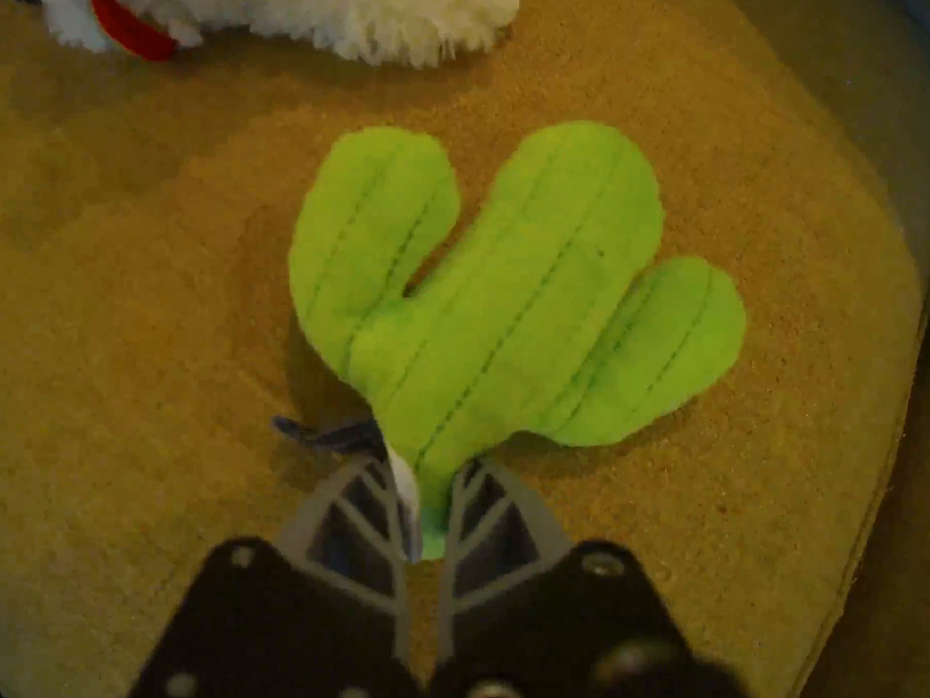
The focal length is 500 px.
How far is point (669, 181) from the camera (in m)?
0.155
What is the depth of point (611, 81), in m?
0.167
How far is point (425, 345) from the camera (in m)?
0.100
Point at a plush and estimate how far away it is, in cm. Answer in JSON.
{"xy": [542, 330], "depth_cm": 9.8}
